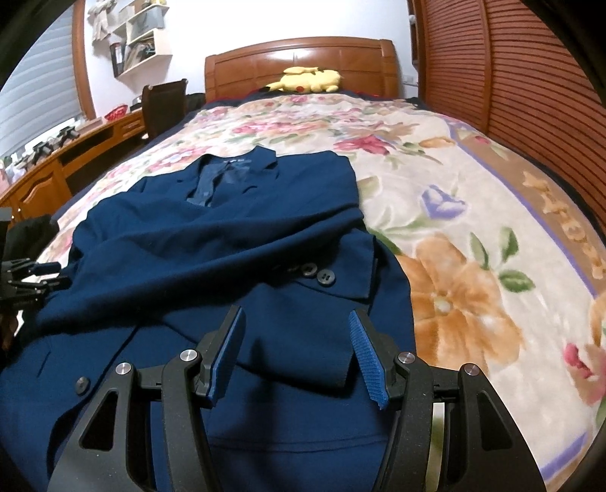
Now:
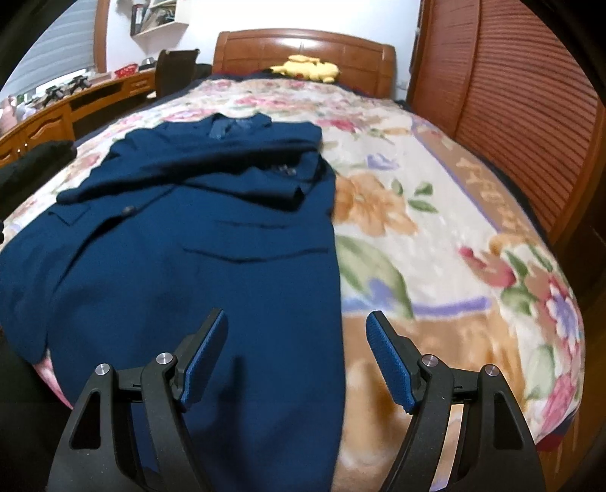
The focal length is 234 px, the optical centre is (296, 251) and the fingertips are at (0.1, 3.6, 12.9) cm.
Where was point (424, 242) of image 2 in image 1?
[531, 365]
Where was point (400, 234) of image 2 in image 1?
[505, 364]
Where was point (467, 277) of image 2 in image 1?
[574, 409]
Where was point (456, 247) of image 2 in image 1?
[563, 351]
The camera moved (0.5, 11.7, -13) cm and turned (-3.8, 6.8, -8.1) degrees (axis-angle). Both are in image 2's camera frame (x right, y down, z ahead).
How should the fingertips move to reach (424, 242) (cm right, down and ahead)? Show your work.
In image 1: (531, 365)
Lens distortion: too large to triangulate
Estimated depth ≈ 24.7 cm
Right of the camera ≈ 15.1 cm
Down from the camera ≈ -1.0 cm
Offset = (right, down, depth) − fingertips = (15.1, -1.0, 24.7) − (0.1, 3.6, 12.9) = (15.0, -4.6, 11.8) cm
Between the fingers? no
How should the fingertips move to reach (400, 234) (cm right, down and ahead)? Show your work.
In image 1: (505, 364)
Lens distortion: too large to triangulate
Estimated depth ≈ 25.7 cm
Right of the camera ≈ 12.4 cm
Down from the camera ≈ -2.0 cm
Offset = (right, down, depth) − fingertips = (12.4, -2.0, 25.7) − (0.1, 3.6, 12.9) = (12.3, -5.6, 12.8) cm
Between the fingers? no
